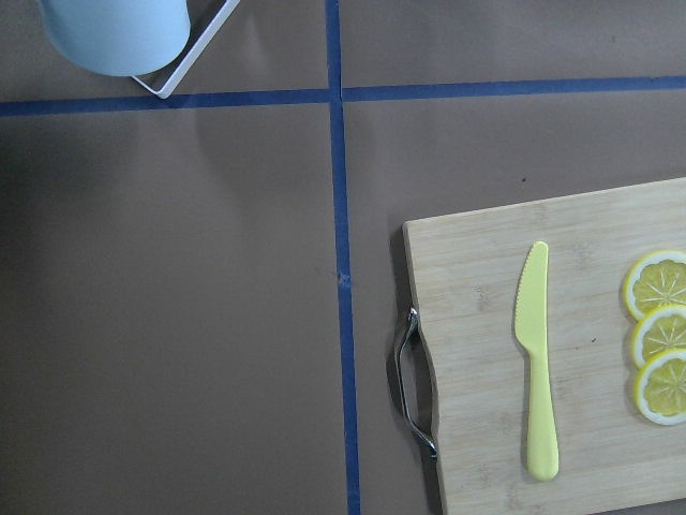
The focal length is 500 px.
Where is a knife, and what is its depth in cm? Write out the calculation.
Pixel: (540, 402)
Endpoints: (529, 251), (541, 480)
Apparent size = √((541 − 529)² + (480 − 251)²) = 229 px
Physical size ≈ 17.1 cm
Depth = focal length × physical size / apparent size = 500 × 17.1 / 229 = 37.3 cm
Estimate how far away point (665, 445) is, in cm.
37.7
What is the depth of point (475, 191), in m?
0.371
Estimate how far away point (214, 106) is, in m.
0.363
